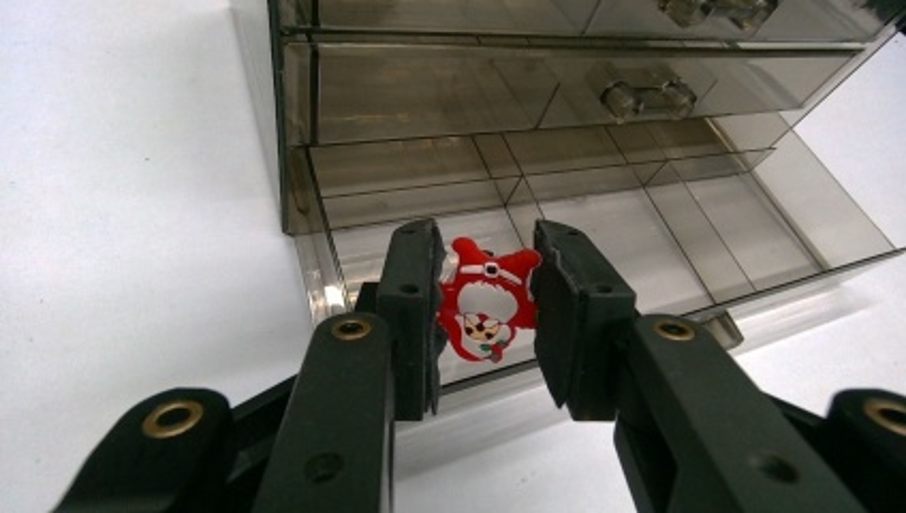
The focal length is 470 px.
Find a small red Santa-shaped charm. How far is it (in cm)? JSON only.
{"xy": [488, 304], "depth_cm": 10.1}
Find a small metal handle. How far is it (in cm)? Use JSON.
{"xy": [746, 20], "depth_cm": 13.3}
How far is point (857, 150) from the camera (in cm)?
28.5
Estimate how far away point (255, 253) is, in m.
0.14
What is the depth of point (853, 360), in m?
0.18
